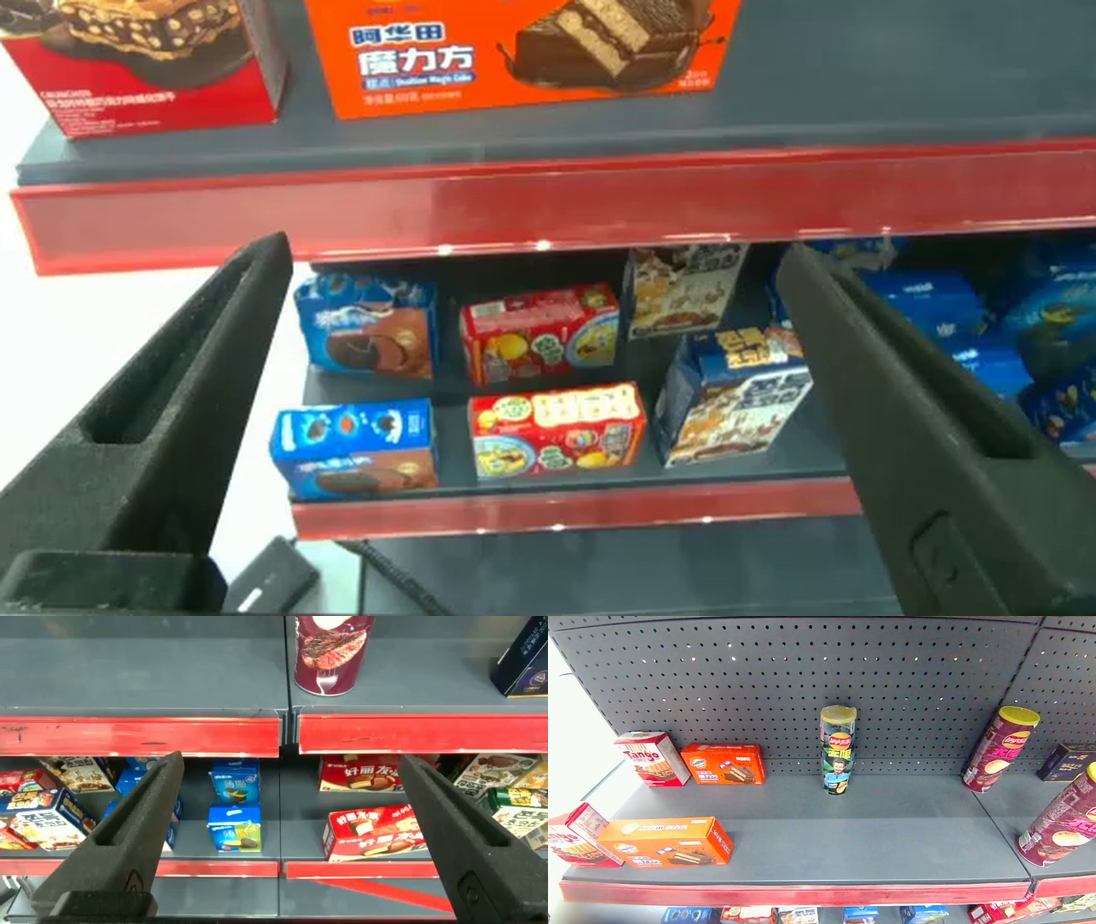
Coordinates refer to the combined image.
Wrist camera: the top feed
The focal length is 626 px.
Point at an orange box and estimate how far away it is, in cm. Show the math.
Position in the image: (524, 22)
Endpoints: (315, 32), (730, 32)
Apparent span = 730 − 315 = 415 px
Physical span ≈ 16.9 cm
Distance = focal length × physical span / apparent span = 626 × 16.9 / 415 = 25.5 cm
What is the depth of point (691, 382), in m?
0.478
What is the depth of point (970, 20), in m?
0.315
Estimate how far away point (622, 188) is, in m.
0.265
